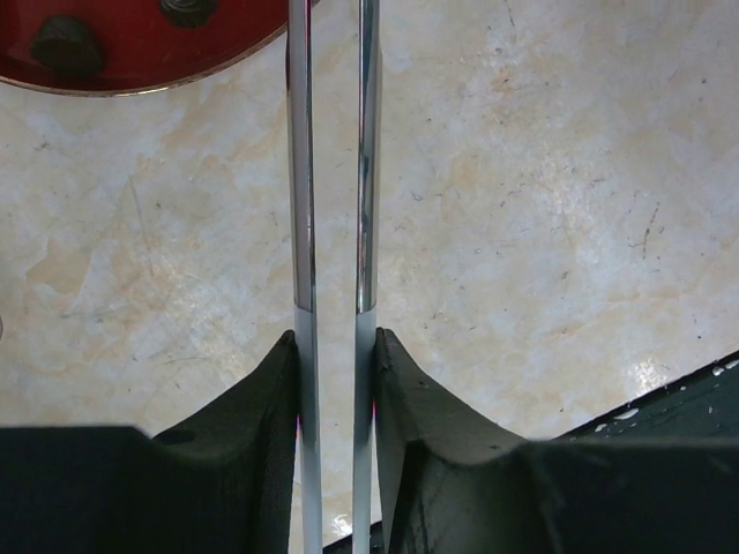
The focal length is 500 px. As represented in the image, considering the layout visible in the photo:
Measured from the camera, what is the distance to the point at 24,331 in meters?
0.28

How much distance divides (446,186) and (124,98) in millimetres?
175

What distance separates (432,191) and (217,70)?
124mm

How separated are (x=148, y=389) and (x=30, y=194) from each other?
0.13 meters

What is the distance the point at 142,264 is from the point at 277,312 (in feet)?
0.26

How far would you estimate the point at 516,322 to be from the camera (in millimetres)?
298

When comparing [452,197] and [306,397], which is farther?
[452,197]

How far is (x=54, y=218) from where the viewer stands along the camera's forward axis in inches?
10.34

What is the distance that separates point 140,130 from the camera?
25.4 cm

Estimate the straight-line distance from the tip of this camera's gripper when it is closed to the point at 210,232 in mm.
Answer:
152

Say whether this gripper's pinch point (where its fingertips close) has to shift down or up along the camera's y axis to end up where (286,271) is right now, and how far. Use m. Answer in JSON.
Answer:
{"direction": "up", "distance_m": 0.022}

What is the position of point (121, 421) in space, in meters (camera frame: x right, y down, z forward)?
(-0.154, 0.090, 0.299)

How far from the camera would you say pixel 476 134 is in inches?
10.49

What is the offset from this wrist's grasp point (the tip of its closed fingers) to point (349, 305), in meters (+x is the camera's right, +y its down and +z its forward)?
(-0.003, -0.003, 0.139)

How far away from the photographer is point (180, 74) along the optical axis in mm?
232

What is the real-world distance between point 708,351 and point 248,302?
27.6 cm

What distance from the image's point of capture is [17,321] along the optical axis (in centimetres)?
27.7

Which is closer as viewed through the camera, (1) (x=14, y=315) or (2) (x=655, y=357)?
(1) (x=14, y=315)

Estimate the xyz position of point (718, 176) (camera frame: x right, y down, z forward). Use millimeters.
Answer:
(189, -55, 281)

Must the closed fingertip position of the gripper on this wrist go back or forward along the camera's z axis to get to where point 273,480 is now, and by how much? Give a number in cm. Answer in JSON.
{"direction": "back", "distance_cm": 7.0}

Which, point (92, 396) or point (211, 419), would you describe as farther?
point (92, 396)

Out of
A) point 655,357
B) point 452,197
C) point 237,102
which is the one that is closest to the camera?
point 237,102

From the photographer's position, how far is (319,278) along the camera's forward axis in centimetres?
28.2

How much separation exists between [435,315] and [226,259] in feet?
0.41

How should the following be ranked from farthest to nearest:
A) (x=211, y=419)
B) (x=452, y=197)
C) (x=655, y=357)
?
(x=655, y=357), (x=452, y=197), (x=211, y=419)

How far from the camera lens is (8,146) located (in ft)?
0.82

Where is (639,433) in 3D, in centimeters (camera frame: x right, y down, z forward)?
(16.8, 9.8, 32.0)
